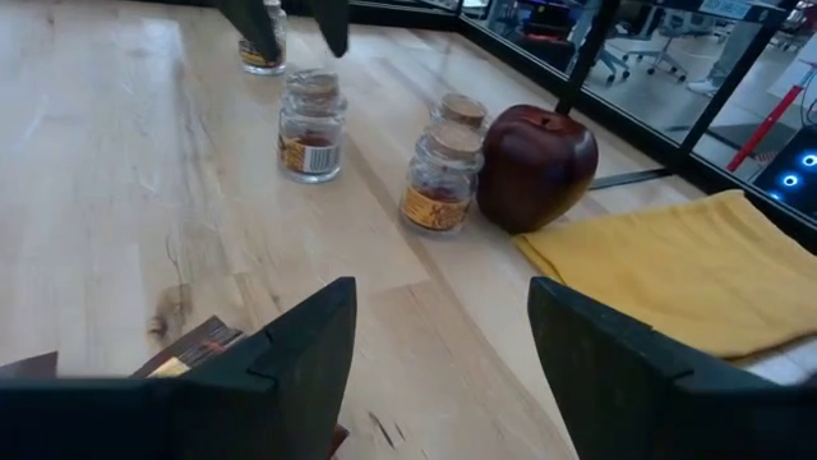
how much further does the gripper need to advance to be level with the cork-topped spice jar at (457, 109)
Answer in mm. 167 mm
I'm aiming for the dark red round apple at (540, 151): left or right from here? Right
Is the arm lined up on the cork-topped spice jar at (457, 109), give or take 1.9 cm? No
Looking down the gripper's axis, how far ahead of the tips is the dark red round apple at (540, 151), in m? 0.128 m
